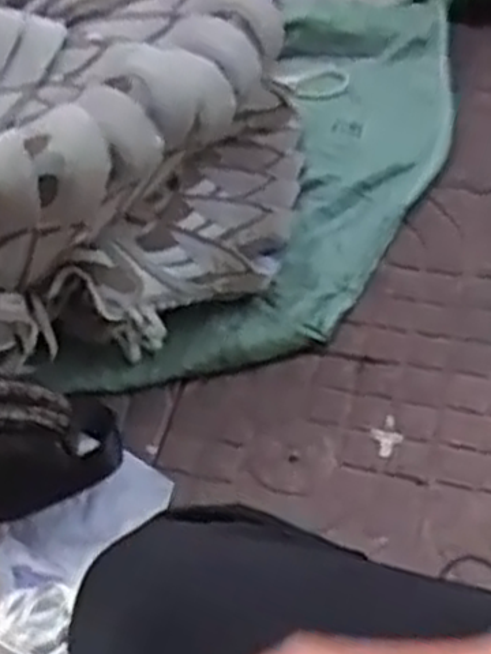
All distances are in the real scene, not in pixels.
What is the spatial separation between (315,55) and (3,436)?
0.656 m

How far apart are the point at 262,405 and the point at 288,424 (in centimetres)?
3.1

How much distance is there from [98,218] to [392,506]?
0.364m

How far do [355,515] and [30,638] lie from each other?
320 mm

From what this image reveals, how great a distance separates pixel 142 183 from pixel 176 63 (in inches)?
3.86

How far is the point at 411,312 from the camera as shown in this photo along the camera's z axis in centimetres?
105.4

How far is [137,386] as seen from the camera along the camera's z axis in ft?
3.378

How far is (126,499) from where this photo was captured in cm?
96.7

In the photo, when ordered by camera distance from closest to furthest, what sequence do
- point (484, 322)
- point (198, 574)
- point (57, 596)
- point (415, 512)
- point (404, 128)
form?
1. point (198, 574)
2. point (57, 596)
3. point (415, 512)
4. point (484, 322)
5. point (404, 128)

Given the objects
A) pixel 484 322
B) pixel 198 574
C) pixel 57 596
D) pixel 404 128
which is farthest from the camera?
pixel 404 128

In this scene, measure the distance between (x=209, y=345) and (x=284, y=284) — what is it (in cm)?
10.7

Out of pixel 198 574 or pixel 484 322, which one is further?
pixel 484 322

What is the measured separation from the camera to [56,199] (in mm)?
808

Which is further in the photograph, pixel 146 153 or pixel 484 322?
pixel 484 322

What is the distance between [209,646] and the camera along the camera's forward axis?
1.473ft

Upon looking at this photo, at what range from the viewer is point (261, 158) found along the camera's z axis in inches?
41.96

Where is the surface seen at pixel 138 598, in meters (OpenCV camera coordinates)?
(-0.047, 0.120, 0.454)

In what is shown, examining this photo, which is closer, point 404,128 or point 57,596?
point 57,596

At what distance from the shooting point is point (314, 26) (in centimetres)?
126.5

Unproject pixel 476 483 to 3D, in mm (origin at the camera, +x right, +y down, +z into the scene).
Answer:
(204, 139, 940)

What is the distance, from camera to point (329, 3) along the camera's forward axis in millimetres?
1248

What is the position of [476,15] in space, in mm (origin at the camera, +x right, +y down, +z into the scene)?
(281, -381, 1317)

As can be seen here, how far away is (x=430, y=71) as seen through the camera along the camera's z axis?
3.978 feet
